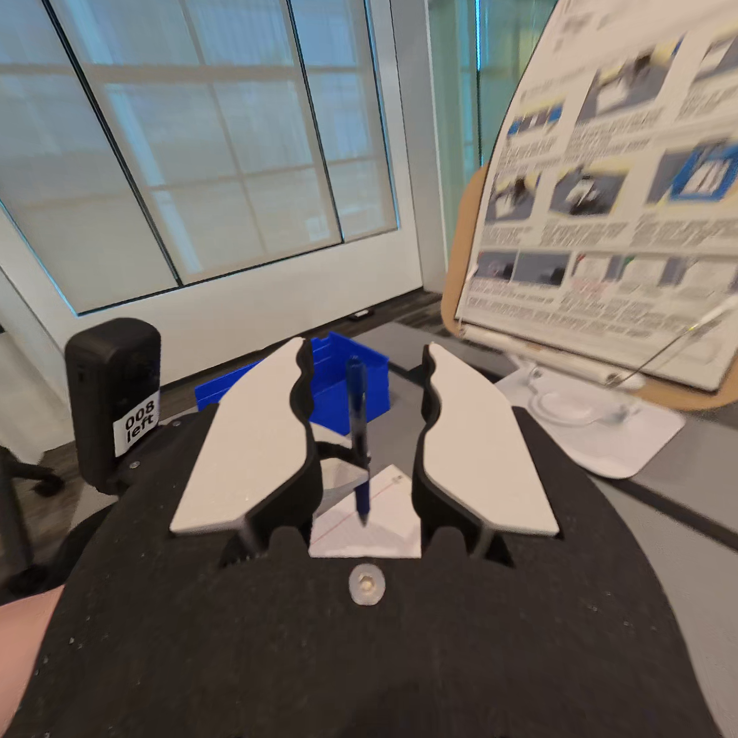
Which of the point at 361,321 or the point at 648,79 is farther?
the point at 361,321

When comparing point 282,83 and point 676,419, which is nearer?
point 676,419

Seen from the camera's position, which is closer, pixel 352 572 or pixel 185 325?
pixel 352 572

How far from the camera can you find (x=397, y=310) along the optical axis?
3.359 metres

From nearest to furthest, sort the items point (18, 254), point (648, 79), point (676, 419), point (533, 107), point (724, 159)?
point (724, 159)
point (648, 79)
point (533, 107)
point (676, 419)
point (18, 254)

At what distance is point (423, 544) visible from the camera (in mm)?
305

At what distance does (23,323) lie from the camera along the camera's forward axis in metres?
1.893

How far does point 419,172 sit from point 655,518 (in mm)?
3584

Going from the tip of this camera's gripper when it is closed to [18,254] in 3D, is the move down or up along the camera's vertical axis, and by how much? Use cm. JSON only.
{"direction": "up", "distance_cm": 71.4}

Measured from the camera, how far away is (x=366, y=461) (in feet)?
0.648

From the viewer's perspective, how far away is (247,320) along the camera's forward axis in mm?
2814

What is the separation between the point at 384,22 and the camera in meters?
2.697

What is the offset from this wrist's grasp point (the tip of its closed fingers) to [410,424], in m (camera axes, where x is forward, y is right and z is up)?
(0.357, 0.068, -0.101)

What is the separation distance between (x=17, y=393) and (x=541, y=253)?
9.637 ft

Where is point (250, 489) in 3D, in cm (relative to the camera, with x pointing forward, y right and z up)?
(6.6, -2.5, -2.6)

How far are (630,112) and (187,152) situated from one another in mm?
2927

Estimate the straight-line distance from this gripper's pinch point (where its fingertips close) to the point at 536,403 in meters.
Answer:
0.424

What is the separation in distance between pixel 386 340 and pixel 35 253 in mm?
2591

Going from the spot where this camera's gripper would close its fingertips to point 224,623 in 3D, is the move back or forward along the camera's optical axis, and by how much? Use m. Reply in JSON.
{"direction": "back", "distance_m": 0.099}

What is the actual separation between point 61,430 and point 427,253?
3.577 meters

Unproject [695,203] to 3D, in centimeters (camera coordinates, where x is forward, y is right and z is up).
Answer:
(24.6, 25.9, 13.1)

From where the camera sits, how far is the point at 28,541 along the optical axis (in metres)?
1.224

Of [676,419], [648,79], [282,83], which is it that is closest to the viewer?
[648,79]

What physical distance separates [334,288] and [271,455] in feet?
10.635

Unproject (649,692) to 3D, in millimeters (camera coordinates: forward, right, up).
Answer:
(41, 37, -42)

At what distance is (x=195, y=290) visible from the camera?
2.532m

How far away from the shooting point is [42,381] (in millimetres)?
2020
